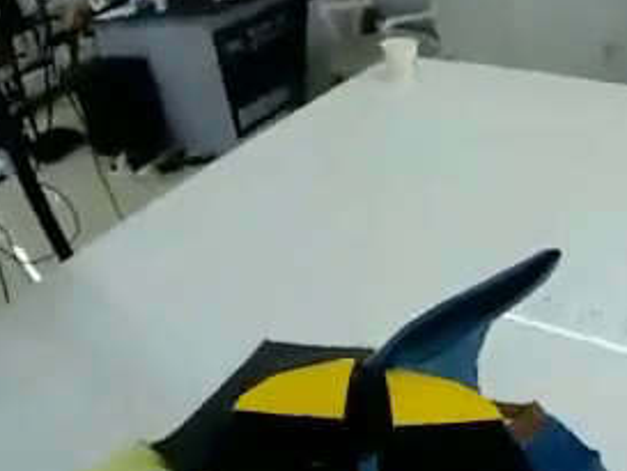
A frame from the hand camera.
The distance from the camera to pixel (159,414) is 40 cm.
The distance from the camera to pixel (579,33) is 206 cm.
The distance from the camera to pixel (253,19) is 210 cm.
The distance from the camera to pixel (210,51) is 203 cm.
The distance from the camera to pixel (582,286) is 42 cm.
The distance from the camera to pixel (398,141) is 72 cm.
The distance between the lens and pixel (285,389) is 10 cm.
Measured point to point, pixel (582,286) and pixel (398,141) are 38 cm apart.
